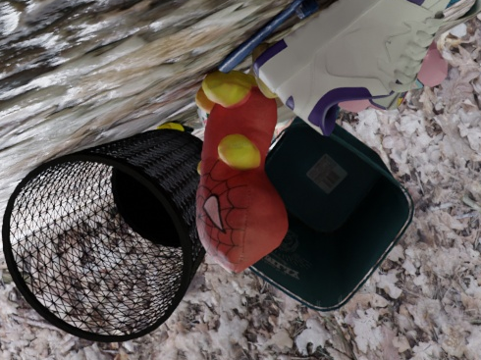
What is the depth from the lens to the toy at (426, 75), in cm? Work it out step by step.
Edge pixels: (346, 111), (440, 51)
True span parallel to the image plane ≈ 12.9 cm
Apparent span = sqrt((440 - 346)^2 + (111 - 51)^2) = 112 px
Focal length ≈ 900 px
Depth = focal length * true span / apparent span = 900 * 12.9 / 112 = 103.7 cm
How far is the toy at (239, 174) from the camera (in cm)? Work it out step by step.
Edge pixels: (241, 72), (240, 272)
True span parallel to the image plane ≈ 21.6 cm
Apparent span = sqrt((241 - 240)^2 + (272 - 72)^2) = 200 px
Depth = focal length * true span / apparent span = 900 * 21.6 / 200 = 97.2 cm
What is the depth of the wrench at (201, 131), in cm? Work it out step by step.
Edge pixels: (191, 133), (280, 129)
True span parallel to the image plane ≈ 12.9 cm
Apparent span = sqrt((280 - 191)^2 + (133 - 129)^2) = 89 px
Depth = focal length * true span / apparent span = 900 * 12.9 / 89 = 130.4 cm
